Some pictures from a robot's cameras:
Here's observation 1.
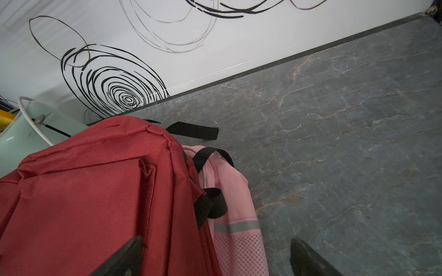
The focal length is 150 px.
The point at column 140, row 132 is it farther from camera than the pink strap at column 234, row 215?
no
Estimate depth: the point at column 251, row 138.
roughly 29.4 cm
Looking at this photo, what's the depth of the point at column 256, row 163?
roughly 26.7 cm
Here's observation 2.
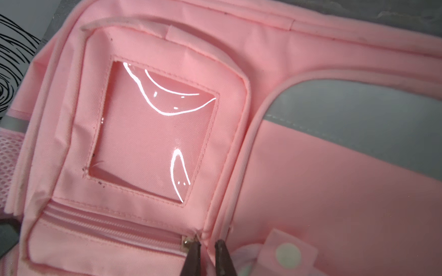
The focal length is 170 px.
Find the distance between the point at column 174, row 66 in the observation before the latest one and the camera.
roughly 42.8 cm
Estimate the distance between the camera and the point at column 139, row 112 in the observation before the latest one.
roughly 48.8 cm
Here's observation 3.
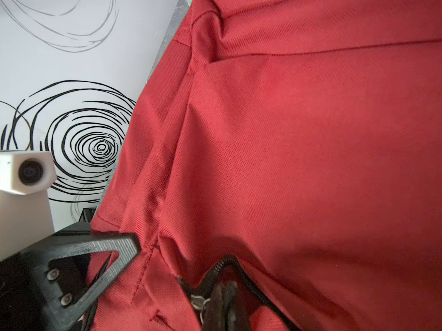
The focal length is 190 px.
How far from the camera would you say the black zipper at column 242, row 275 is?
roughly 10.3 cm
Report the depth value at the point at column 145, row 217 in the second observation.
roughly 10.9 cm
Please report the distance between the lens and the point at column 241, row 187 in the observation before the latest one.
roughly 10.2 cm
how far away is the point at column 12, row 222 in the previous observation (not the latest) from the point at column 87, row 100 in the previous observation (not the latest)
roughly 9.2 cm
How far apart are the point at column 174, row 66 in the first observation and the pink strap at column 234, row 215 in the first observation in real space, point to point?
roughly 38.8 cm
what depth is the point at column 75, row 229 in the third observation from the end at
roughly 16.5 cm
